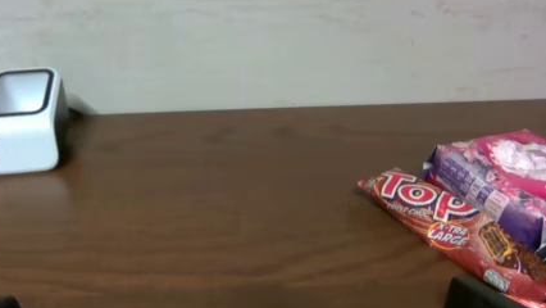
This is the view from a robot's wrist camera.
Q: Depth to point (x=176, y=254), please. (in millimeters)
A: 342 mm
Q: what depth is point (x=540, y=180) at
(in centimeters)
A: 36.0 cm
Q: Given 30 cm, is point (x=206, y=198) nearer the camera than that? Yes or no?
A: No
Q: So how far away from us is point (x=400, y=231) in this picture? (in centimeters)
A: 38.5 cm
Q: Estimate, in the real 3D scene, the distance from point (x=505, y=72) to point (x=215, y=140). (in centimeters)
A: 43.8 cm
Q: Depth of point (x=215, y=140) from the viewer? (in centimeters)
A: 53.0 cm
